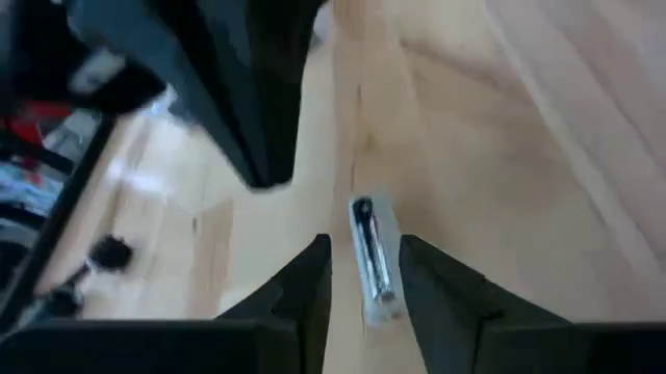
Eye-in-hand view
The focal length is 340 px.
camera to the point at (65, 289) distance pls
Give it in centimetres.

Roughly 31.1 centimetres from the viewpoint.

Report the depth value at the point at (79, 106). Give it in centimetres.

Its depth is about 15.4 centimetres.

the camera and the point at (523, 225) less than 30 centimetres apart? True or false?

True

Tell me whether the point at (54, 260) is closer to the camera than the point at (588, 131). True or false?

False

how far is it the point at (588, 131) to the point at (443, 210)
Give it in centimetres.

The distance is about 6.0 centimetres.

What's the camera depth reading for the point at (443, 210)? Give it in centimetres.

About 14.2 centimetres.

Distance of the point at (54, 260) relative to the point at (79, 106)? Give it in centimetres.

That's roughly 35.3 centimetres.

